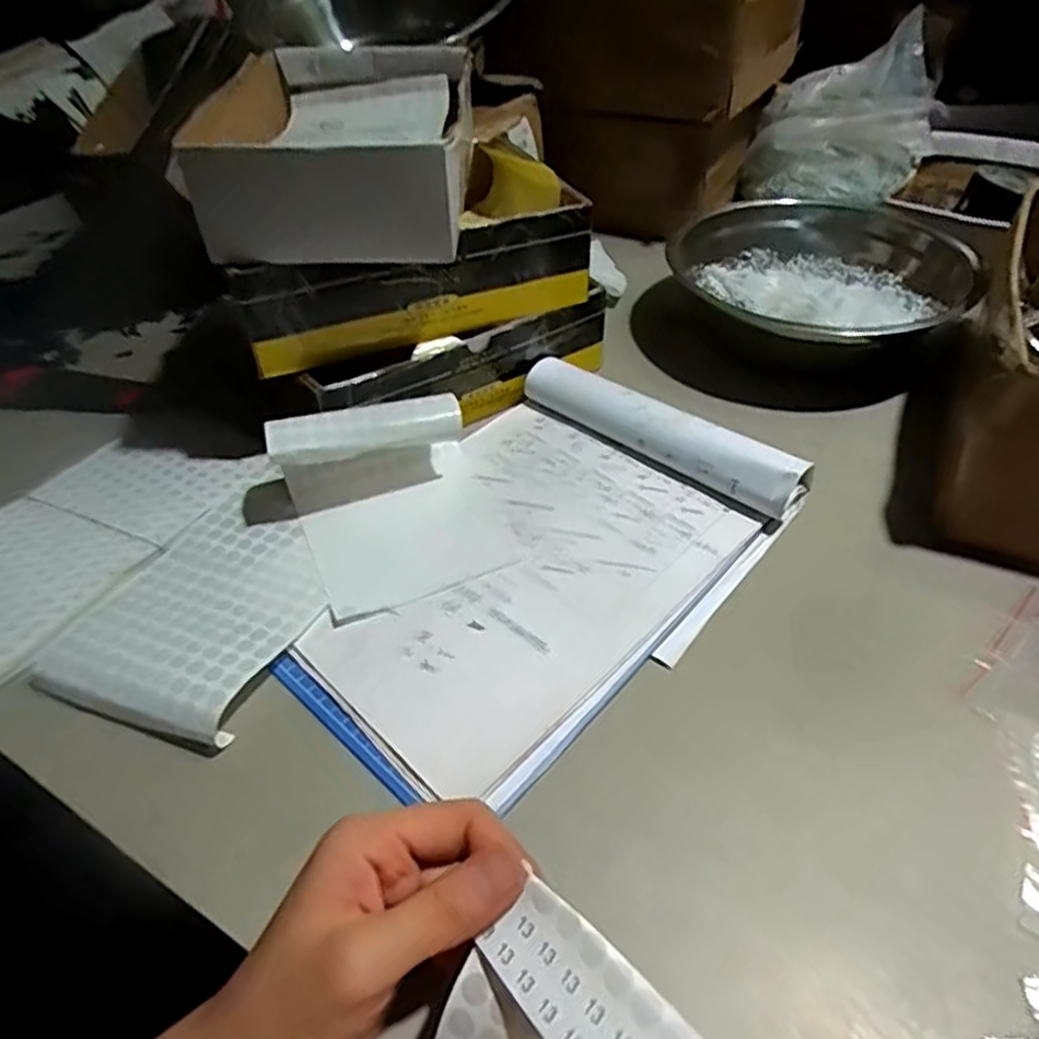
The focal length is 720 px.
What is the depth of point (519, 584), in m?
0.43
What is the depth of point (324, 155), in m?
0.47
